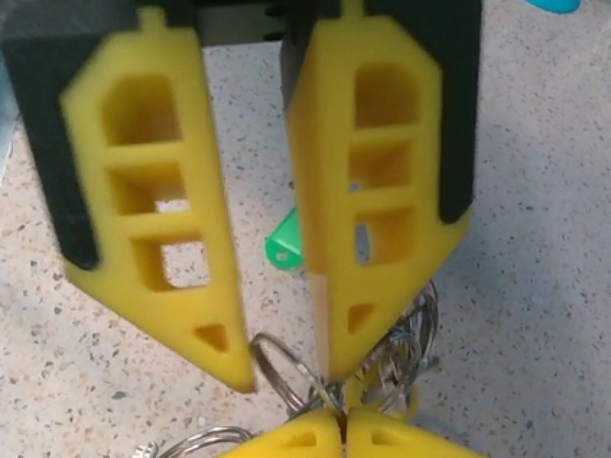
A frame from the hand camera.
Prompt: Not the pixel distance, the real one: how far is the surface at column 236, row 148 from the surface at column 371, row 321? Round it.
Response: Around 0.24 m.

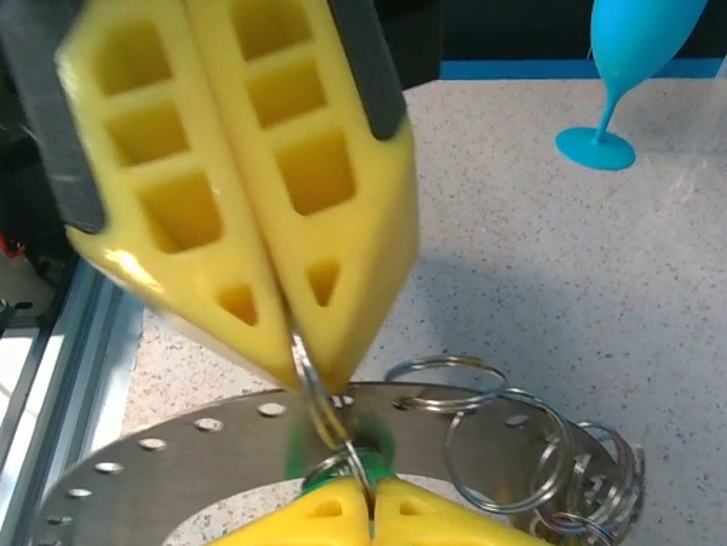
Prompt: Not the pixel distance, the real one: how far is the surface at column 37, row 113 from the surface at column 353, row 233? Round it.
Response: Around 0.05 m.

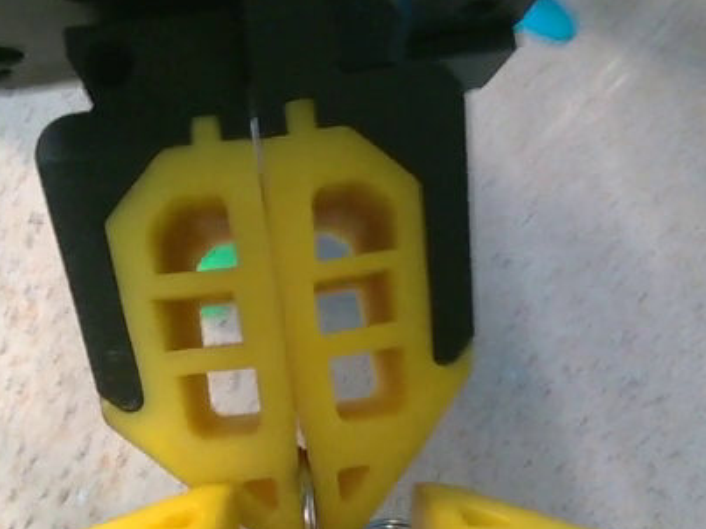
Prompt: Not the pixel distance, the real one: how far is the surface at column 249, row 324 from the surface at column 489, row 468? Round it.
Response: Around 0.23 m.

